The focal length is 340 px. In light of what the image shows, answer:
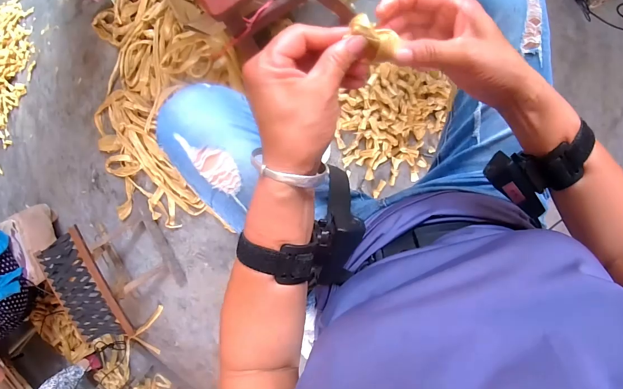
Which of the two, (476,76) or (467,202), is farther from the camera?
(467,202)

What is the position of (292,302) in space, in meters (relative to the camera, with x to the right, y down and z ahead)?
(-0.017, 0.090, 0.278)

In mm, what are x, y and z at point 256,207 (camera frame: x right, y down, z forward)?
(-41, 9, 255)

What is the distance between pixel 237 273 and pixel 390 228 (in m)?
0.169

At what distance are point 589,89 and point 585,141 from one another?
74.9 centimetres

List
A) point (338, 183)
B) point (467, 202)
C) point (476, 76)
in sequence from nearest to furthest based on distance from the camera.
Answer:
point (476, 76), point (467, 202), point (338, 183)

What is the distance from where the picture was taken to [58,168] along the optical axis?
3.489 ft

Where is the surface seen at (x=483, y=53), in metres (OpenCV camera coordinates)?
(0.120, -0.103, 0.208)

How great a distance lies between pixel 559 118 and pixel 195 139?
0.360 meters

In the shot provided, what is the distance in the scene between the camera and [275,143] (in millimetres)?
230

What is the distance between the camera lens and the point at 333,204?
419 mm

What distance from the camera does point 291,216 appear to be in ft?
0.832

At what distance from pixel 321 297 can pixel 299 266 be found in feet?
0.482

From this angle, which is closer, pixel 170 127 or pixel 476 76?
pixel 476 76

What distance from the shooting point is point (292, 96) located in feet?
0.729

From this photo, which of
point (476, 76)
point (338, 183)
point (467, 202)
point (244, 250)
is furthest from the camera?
point (338, 183)

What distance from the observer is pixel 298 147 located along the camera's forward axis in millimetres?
227

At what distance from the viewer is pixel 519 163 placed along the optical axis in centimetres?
26.4

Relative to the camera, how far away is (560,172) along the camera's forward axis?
0.762 feet

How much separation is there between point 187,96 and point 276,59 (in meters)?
0.203

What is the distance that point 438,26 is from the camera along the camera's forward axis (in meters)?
0.236

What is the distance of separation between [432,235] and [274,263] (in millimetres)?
167
